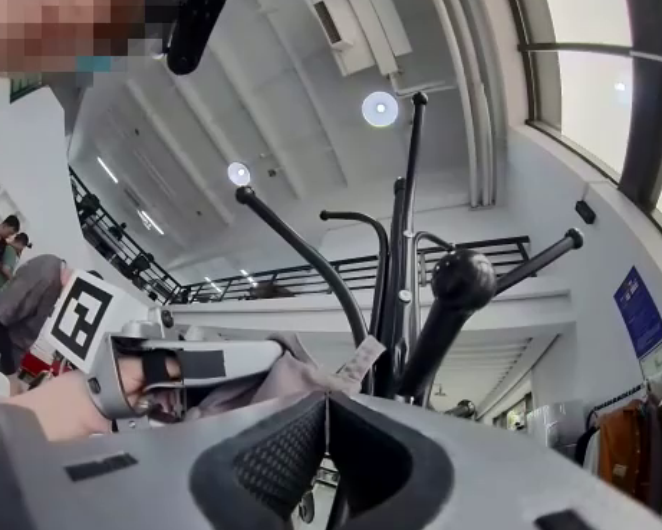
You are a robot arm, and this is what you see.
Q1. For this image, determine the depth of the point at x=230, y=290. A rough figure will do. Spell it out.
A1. Four hundred thirty-seven centimetres.

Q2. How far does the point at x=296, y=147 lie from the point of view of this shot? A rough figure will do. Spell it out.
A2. Four hundred fifty-two centimetres.

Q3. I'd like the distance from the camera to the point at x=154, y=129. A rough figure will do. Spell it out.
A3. Four hundred thirty-two centimetres.

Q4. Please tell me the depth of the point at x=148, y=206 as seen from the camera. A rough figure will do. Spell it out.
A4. Six hundred forty-three centimetres.

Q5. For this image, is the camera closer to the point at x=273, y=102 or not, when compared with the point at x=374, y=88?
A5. No.

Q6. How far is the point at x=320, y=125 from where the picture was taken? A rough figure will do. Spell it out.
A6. Four hundred seven centimetres.

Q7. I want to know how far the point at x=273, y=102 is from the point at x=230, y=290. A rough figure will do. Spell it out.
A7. Four hundred seven centimetres.

